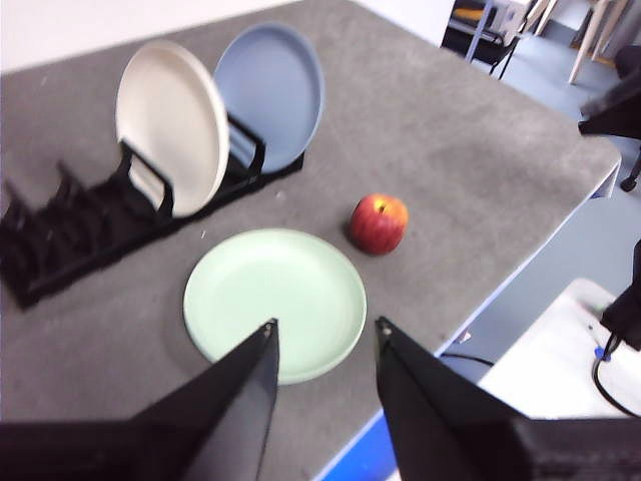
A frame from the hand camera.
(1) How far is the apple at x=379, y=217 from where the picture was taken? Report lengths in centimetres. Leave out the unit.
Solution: 55.4
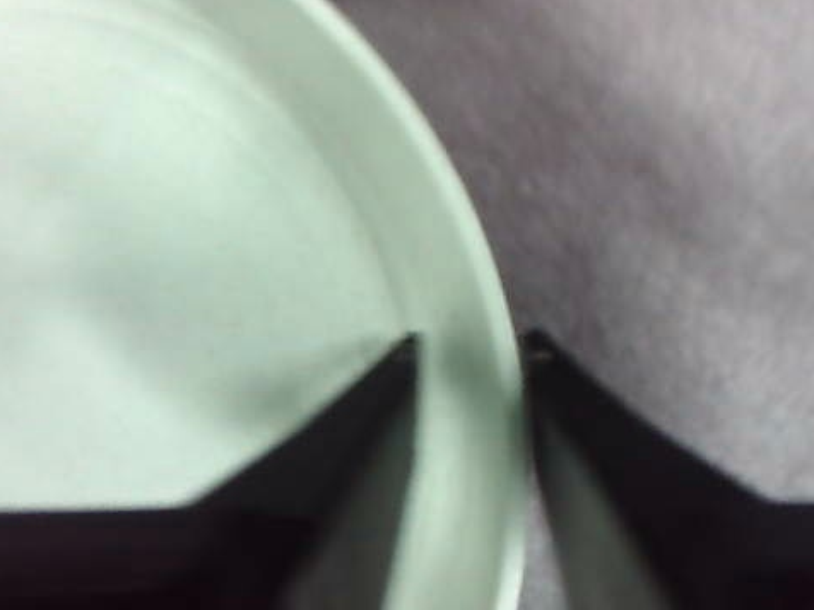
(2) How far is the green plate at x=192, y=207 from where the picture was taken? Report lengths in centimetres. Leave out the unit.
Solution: 14.0
